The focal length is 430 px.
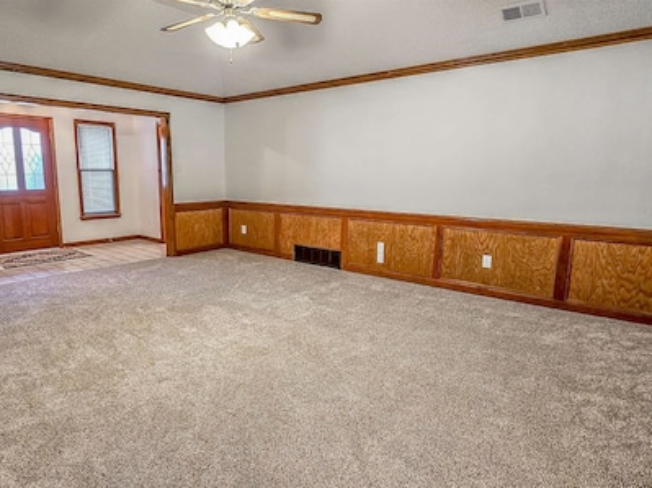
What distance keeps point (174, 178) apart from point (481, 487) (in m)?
5.21

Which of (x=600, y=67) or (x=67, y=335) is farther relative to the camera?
(x=600, y=67)

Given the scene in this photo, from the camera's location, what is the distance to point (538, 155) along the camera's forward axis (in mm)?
4046

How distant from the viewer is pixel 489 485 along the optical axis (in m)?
1.73

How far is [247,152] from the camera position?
6.17m

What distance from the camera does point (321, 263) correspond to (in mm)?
5544

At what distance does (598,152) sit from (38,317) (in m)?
4.78

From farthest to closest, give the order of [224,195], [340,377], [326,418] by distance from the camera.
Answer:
1. [224,195]
2. [340,377]
3. [326,418]

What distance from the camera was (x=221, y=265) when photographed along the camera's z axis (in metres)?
5.40

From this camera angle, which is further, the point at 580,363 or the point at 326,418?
the point at 580,363

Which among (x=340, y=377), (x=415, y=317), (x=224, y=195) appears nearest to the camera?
(x=340, y=377)

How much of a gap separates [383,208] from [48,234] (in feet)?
16.8

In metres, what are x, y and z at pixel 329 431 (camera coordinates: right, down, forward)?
(0.01, 0.87, 2.01)

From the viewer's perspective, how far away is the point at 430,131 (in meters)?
4.58

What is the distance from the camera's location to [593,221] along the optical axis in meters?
3.87

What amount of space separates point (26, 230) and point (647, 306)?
743 centimetres

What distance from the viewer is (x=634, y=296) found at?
3732mm

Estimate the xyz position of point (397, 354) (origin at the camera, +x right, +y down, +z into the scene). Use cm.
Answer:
(46, 73, 289)

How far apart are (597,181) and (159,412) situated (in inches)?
148

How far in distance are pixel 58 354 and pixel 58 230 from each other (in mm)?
4594

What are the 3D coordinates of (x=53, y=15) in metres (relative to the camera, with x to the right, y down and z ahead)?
(-2.36, -1.98, 3.52)

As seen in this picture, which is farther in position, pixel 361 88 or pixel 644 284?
pixel 361 88

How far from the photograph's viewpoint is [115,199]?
7.11 meters
